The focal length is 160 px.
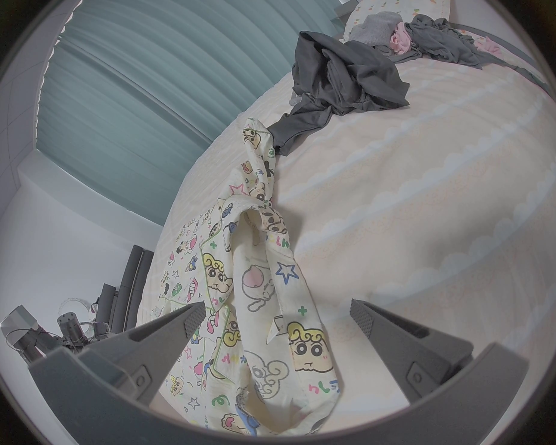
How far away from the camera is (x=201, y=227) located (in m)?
0.385

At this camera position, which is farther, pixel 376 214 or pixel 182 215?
pixel 182 215

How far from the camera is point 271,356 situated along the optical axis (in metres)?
0.102

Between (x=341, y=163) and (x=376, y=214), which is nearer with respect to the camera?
(x=376, y=214)

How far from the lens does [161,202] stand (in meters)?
1.797

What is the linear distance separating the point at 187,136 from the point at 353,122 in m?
1.570

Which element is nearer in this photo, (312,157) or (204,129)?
(312,157)

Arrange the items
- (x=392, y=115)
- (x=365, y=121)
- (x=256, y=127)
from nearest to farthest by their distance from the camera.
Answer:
1. (x=392, y=115)
2. (x=365, y=121)
3. (x=256, y=127)

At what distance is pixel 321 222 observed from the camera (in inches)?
6.49

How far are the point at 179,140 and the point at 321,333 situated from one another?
175.6 cm

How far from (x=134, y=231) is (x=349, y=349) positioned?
8.754ft

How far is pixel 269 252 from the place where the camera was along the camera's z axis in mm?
164

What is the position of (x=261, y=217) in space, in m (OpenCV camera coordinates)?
(-0.016, -0.005, 0.153)

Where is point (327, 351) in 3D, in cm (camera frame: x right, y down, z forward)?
(4.1, 10.3, 9.9)

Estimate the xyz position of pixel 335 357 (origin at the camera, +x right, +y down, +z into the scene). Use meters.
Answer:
(0.046, 0.105, 0.094)

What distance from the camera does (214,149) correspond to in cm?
84.5

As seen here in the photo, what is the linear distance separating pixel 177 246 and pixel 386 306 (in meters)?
0.558

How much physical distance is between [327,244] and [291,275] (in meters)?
0.047

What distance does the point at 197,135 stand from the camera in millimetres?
1249

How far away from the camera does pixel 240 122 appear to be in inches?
30.12

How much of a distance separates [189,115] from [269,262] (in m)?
1.570

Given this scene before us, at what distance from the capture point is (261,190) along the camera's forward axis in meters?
0.215

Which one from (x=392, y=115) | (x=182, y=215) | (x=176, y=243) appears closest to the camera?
(x=392, y=115)
